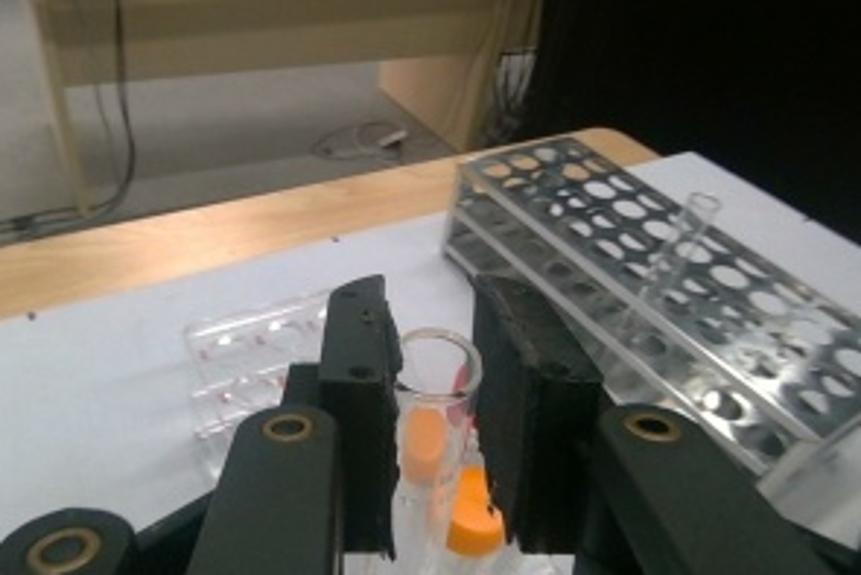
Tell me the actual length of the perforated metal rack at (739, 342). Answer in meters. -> Approx. 0.238 m.
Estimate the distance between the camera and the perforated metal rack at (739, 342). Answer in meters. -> Approx. 0.293 m.
